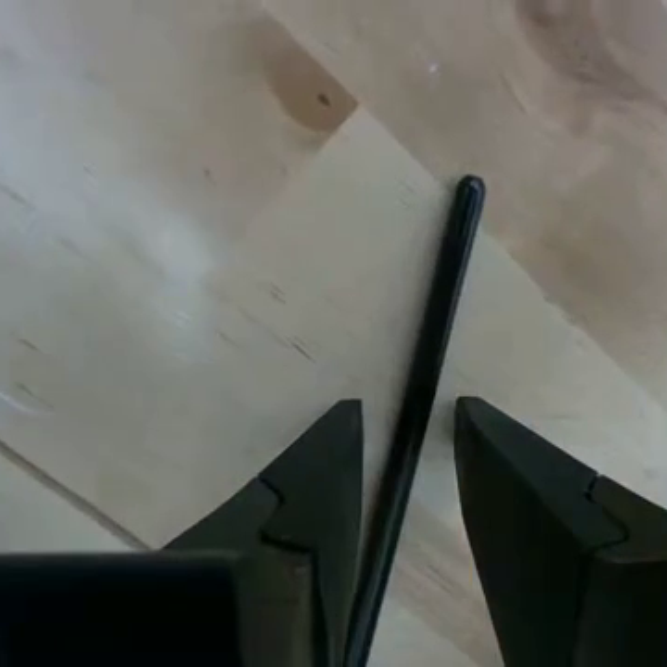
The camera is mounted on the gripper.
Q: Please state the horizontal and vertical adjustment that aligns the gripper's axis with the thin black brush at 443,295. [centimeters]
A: 0.3 cm to the right, then 2.5 cm up
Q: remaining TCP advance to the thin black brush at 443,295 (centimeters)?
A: 0.7 cm
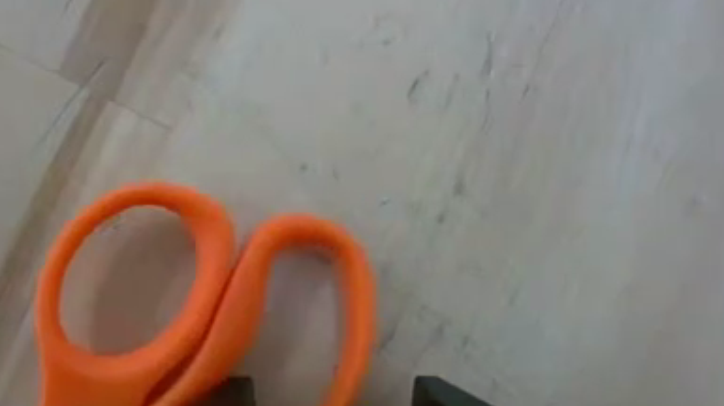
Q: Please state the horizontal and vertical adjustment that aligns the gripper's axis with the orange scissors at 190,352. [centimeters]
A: 2.4 cm to the left, then 1.3 cm up
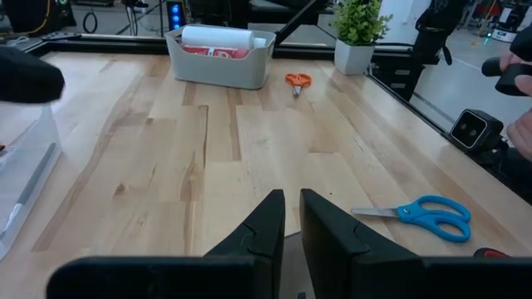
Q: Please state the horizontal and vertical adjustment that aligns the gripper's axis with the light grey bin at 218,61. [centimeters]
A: 10.3 cm to the left, then 4.5 cm up
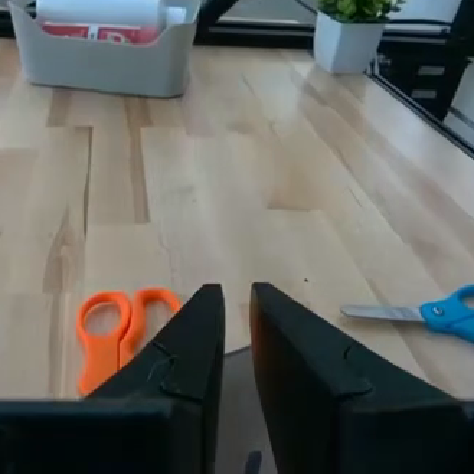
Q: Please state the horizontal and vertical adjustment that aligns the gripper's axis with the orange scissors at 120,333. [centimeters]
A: 4.9 cm to the left, then 8.0 cm down
